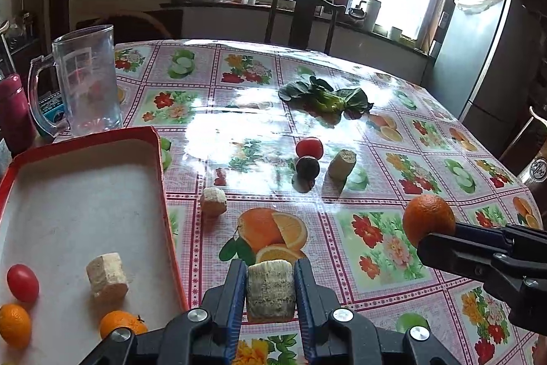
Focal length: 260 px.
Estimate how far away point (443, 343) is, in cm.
17.3
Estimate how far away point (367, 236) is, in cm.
25.1
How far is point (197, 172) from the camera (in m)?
0.272
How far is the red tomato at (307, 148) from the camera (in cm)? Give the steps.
Physical size ≈ 3.3 cm
Edges: (295, 148), (323, 148)
Apparent size = 323 - 295 = 28 px
Depth = focal length × physical size / apparent size = 260 × 3.3 / 28 = 30.6 cm
